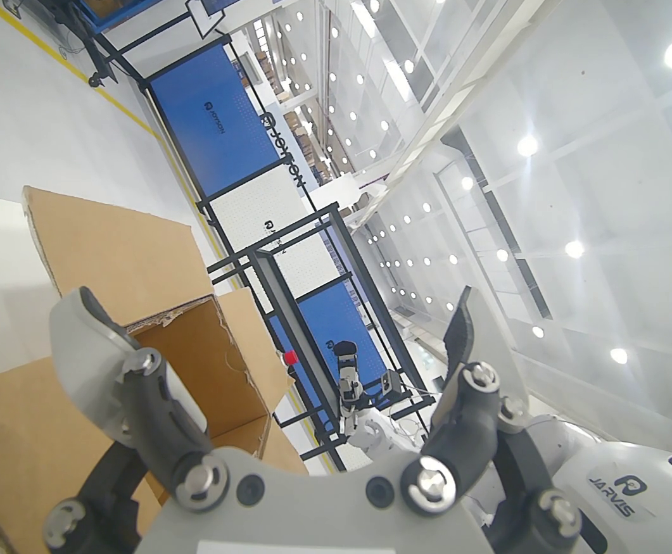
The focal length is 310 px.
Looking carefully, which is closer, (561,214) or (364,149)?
(561,214)

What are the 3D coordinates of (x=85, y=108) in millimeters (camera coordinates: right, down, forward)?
(-1689, -1141, 1851)

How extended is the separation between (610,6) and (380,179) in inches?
159.51

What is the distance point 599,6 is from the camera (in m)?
3.299

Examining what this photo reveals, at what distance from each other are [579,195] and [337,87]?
4.633m

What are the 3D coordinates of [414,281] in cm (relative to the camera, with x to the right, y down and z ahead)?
(178.6, 10.1, 704.7)

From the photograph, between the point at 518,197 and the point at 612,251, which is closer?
the point at 612,251

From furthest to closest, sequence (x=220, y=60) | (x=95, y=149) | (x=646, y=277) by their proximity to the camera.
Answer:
(x=646, y=277)
(x=220, y=60)
(x=95, y=149)

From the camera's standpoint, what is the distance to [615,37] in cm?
332.8

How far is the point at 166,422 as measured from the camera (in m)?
0.070

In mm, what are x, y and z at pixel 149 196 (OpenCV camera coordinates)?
(-1451, -627, 2240)

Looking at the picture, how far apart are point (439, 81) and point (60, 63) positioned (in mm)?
4762

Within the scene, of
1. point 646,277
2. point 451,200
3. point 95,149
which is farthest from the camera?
point 451,200

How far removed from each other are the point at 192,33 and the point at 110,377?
3.985m

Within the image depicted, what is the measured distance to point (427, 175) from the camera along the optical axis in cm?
616.1

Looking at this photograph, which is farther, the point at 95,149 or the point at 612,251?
the point at 612,251

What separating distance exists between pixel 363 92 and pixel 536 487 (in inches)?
266.68

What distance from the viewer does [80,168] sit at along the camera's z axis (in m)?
1.559

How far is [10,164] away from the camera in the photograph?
1.086m

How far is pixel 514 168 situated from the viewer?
4.869m

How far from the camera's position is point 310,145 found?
20.227 feet

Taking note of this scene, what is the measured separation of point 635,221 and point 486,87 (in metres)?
2.803

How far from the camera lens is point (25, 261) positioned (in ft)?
1.132
